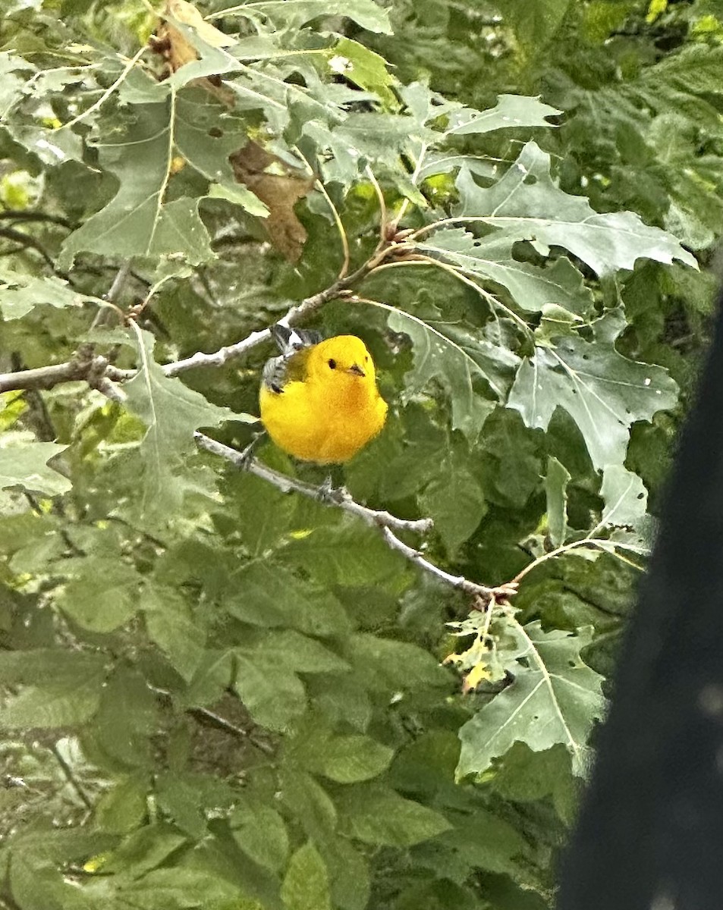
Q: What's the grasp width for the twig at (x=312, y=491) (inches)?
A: 0.2 inches
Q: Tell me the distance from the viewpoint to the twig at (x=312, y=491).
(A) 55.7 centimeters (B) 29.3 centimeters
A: A
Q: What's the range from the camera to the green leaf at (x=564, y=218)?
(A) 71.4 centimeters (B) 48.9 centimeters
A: B
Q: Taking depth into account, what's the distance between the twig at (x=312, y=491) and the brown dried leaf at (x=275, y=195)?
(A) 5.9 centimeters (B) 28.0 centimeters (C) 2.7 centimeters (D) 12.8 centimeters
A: D
